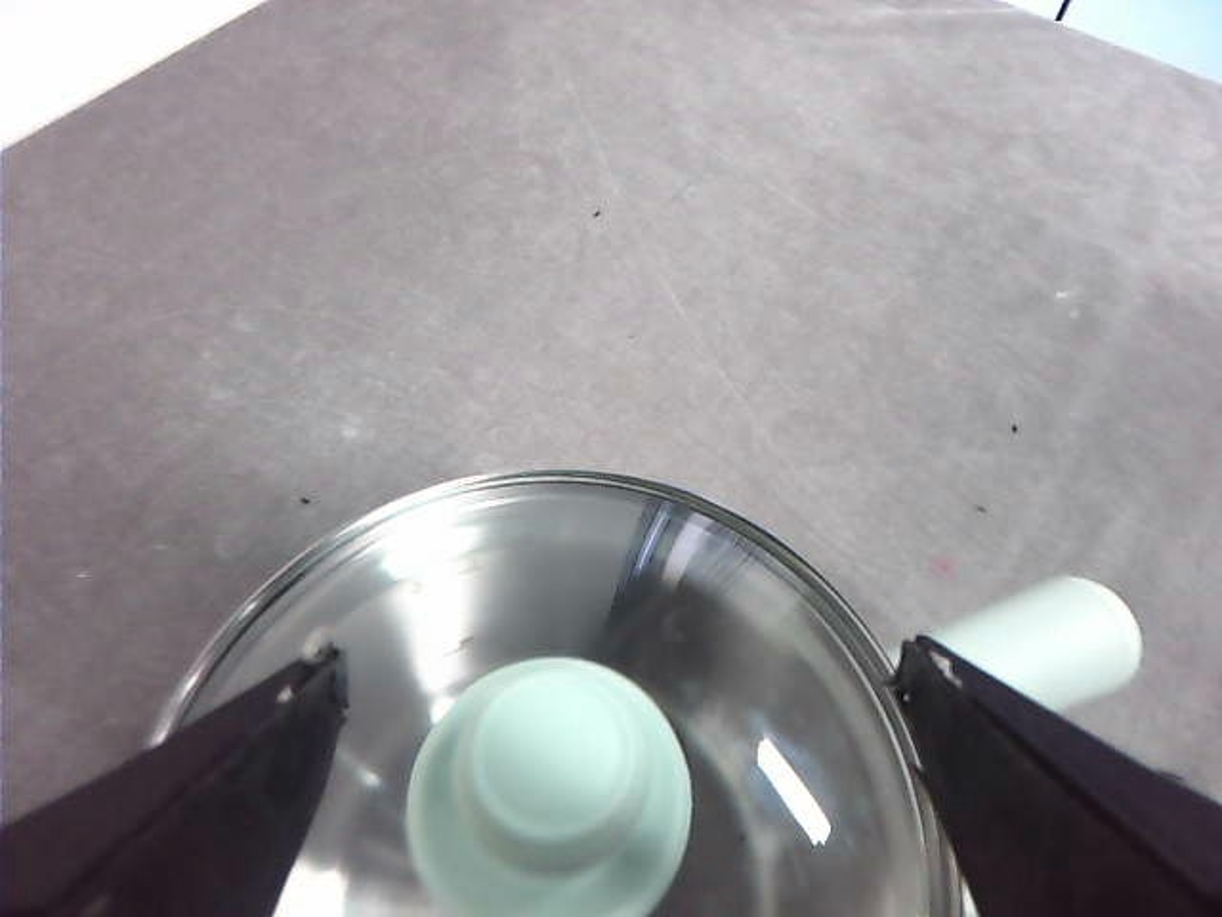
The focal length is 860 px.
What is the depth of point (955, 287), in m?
0.47
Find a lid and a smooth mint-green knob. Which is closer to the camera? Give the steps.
Lid: at (482, 574), depth ≈ 20.0 cm
Smooth mint-green knob: at (548, 793), depth ≈ 13.5 cm
Comparison: 13.5 < 20.0
Closer to the camera: smooth mint-green knob
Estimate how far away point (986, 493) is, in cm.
39.6
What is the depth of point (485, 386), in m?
0.41
